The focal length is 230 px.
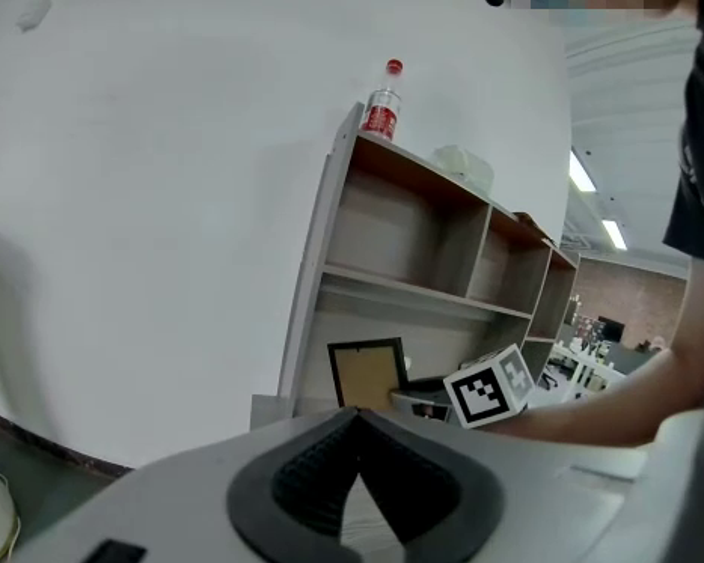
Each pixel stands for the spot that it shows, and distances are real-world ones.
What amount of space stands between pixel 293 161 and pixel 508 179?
63.5 centimetres

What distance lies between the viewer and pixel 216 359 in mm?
428

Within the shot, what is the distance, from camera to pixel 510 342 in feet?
1.96

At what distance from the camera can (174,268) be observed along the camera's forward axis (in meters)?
0.38

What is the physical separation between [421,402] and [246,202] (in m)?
0.45

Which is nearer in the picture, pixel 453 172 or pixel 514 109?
pixel 453 172

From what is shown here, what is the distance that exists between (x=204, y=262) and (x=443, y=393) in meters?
0.46

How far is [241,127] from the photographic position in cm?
37.1

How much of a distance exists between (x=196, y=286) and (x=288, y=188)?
26.4cm

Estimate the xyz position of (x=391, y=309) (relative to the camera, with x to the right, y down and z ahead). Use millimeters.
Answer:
(96, 68, 545)

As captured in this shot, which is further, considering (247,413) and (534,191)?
(534,191)

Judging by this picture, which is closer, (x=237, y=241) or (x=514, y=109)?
(x=237, y=241)

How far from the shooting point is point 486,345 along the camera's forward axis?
674 mm

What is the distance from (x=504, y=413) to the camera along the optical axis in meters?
0.19

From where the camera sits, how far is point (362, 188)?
0.47 meters

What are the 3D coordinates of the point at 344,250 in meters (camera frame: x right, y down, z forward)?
(-0.016, -0.066, 0.481)

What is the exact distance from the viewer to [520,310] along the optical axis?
58.8 cm

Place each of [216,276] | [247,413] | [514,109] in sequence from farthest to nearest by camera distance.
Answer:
[514,109] > [247,413] > [216,276]

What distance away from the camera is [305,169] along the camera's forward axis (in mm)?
423

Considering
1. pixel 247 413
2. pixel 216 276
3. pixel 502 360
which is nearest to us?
pixel 502 360

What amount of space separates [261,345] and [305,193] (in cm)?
32.9

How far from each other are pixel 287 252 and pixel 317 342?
0.21 meters

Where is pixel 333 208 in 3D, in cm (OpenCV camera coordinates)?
(-2.6, -10.7, 32.6)
